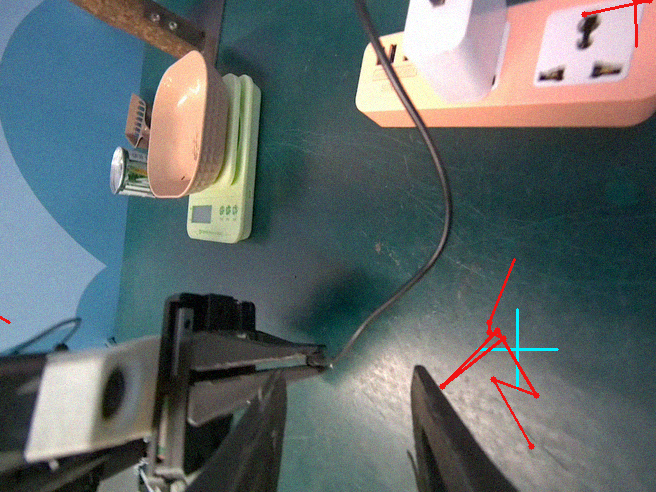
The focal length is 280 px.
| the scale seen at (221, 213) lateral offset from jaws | Left: 149 mm. |
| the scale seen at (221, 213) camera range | 337 mm. |
